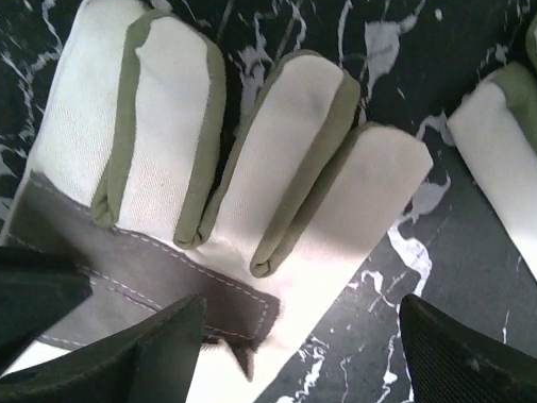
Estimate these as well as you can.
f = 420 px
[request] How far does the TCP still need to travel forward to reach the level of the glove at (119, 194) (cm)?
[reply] 3.5cm
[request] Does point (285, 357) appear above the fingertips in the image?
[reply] no
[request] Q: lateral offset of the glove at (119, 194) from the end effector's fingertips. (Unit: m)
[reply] left by 0.069m
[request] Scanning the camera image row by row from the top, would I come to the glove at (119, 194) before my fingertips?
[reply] yes
